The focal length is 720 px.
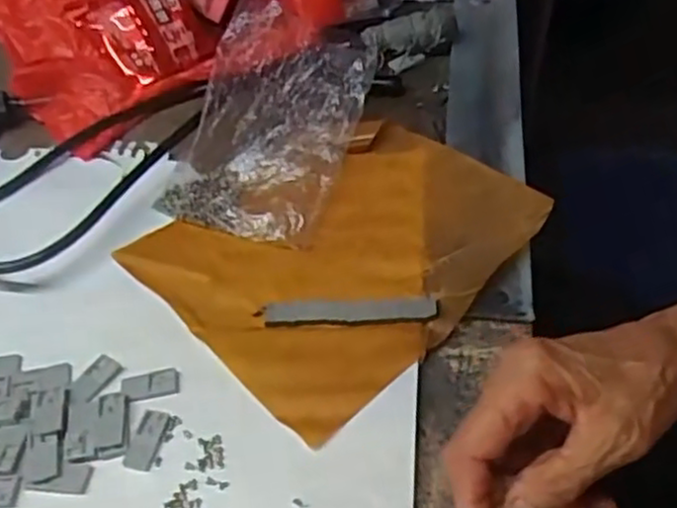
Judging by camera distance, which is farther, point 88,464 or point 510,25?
point 510,25

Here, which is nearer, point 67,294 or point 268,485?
point 268,485

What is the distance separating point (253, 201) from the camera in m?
0.446

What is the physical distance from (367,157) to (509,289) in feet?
0.444

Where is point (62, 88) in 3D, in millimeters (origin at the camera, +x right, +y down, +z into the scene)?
(-200, -121, 530)

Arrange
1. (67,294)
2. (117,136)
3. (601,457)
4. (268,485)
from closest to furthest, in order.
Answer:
(601,457), (268,485), (67,294), (117,136)

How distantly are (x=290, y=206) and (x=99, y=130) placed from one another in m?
0.164

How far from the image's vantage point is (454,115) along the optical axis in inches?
19.14

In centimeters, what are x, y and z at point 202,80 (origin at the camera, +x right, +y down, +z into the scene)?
(-10.1, -13.0, 53.6)

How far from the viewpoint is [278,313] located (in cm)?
39.7

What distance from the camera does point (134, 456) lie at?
354 millimetres

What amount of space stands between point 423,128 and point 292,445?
250 mm

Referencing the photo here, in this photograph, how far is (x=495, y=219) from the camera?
0.408 metres

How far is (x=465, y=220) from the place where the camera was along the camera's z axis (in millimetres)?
414

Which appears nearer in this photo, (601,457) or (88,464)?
(601,457)

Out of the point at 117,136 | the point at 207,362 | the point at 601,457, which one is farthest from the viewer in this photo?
the point at 117,136

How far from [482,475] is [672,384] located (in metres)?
0.081

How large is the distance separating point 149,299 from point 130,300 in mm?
12

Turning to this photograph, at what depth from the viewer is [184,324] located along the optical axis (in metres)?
0.399

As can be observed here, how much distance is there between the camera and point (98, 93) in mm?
533

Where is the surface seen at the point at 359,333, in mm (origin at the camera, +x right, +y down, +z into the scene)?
(12, 42, 384)

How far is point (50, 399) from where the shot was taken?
0.371 m

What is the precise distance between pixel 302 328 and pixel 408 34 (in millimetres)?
260
